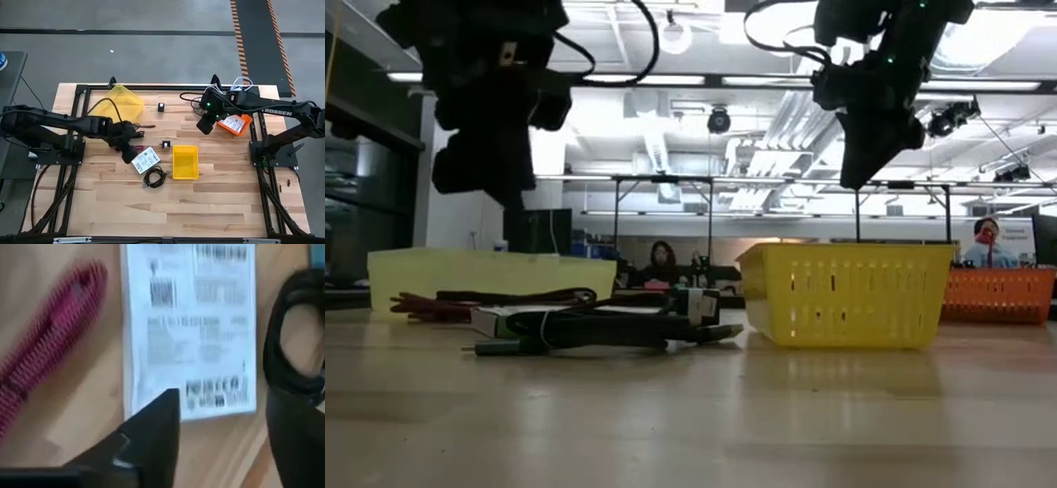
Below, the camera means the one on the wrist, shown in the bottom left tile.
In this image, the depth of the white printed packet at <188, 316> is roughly 0.203 metres.
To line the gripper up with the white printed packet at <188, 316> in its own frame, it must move 0.005 metres up.
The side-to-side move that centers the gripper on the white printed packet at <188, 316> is 0.018 metres left.
